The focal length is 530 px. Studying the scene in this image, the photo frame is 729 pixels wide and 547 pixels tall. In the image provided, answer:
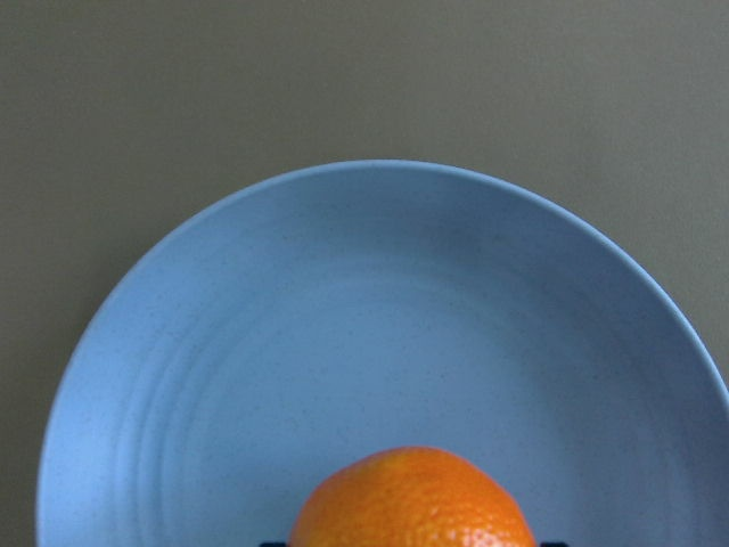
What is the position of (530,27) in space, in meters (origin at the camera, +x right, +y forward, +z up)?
(0.062, 0.200, 0.093)

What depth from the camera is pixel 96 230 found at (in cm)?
21.5

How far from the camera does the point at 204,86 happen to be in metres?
0.214

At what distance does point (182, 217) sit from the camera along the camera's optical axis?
0.691 ft

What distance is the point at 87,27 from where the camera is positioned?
0.729 feet

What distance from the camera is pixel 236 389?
197 millimetres

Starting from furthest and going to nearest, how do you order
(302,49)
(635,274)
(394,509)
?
1. (302,49)
2. (635,274)
3. (394,509)

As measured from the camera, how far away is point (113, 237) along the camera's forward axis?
21.4 centimetres

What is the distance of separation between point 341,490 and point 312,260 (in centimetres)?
8.5

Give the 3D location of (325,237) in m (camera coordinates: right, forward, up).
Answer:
(-0.015, 0.189, 0.012)

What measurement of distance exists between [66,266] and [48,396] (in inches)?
2.08

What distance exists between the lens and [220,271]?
187 mm

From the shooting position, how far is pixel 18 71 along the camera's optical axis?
0.225 m

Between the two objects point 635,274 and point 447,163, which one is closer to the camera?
point 635,274

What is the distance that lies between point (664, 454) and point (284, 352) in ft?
0.438

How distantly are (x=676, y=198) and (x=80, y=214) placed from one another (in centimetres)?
23.0

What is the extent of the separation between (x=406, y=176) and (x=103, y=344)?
117 mm

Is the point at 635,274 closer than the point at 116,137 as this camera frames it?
Yes

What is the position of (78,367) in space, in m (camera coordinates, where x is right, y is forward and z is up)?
(-0.097, 0.177, -0.032)

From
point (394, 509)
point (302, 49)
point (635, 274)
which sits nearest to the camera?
point (394, 509)

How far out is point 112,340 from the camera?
0.591 feet

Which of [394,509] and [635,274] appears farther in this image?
[635,274]

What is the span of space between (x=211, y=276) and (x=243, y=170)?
4.8 cm
